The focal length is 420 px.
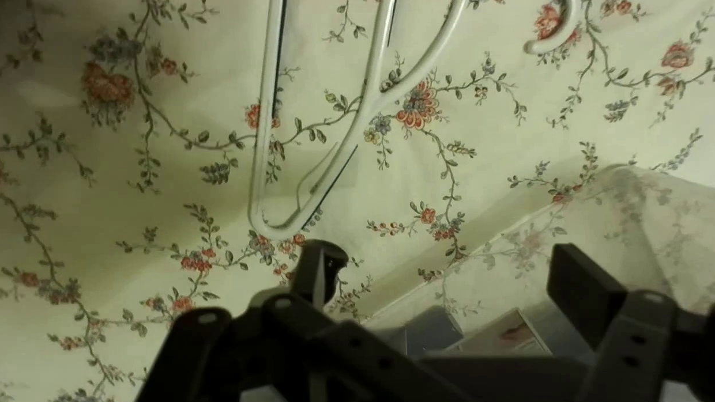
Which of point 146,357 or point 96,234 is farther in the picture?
point 146,357

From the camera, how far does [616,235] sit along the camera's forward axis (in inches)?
16.03

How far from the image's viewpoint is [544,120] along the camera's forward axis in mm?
350

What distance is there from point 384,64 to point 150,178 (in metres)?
0.201

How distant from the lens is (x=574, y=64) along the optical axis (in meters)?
0.334

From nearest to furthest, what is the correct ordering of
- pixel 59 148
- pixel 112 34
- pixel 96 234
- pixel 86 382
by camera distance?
pixel 112 34 < pixel 59 148 < pixel 96 234 < pixel 86 382

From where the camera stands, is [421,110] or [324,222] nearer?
[421,110]

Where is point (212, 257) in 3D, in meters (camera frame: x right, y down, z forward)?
(-0.125, 0.049, 0.365)

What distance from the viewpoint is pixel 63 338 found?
382 mm

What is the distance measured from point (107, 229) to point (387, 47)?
0.266 m

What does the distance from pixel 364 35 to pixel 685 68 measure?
0.870ft

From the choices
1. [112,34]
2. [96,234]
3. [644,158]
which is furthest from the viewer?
[644,158]

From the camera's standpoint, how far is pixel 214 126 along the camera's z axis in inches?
12.67

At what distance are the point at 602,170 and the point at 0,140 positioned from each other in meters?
0.491

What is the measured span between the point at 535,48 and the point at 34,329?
48.4 cm

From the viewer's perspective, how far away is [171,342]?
96 millimetres

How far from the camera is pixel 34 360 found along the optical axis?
388 mm

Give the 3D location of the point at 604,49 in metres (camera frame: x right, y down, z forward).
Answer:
(0.193, -0.119, 0.331)

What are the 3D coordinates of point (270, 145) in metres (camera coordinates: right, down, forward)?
(-0.068, -0.044, 0.333)

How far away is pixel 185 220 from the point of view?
13.75 inches

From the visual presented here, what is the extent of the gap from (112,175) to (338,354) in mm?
309

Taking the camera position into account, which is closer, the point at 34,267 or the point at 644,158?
the point at 34,267

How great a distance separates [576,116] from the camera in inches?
13.86
